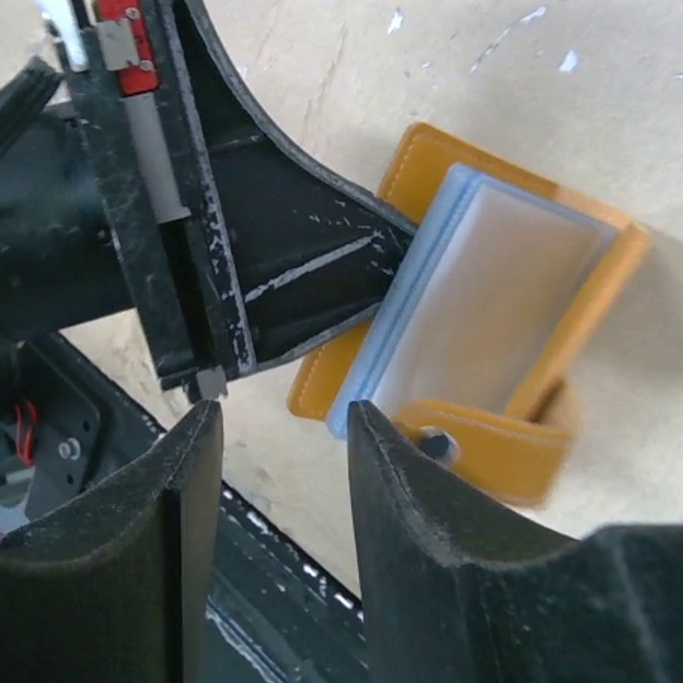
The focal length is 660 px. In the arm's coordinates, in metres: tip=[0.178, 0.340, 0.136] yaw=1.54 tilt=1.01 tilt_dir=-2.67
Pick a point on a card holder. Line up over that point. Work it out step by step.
Card holder: at (511, 441)
Spot straight below the gripper: (396, 390)
Error right in the image ≈ 0.030 m
Error up in the image ≈ -0.013 m
Image right, in the arm's axes = (cos(yaw), sin(yaw)) = (cos(1.54), sin(1.54)) = (0.031, 1.000)
Image up, in the arm's axes = (-sin(yaw), cos(yaw)) = (-1.000, 0.031)
Move = error right × image right + error up × image up = 0.030 × (0.031, 1.000) + (-0.013) × (-1.000, 0.031) = (0.014, 0.030) m
New position = tip + move = (0.178, 0.340) + (0.014, 0.030) = (0.192, 0.370) m
Length of the move = √(0.014² + 0.030²) = 0.033 m
Lined up before moving (within 0.02 m)? 0.033 ≥ 0.02, so no
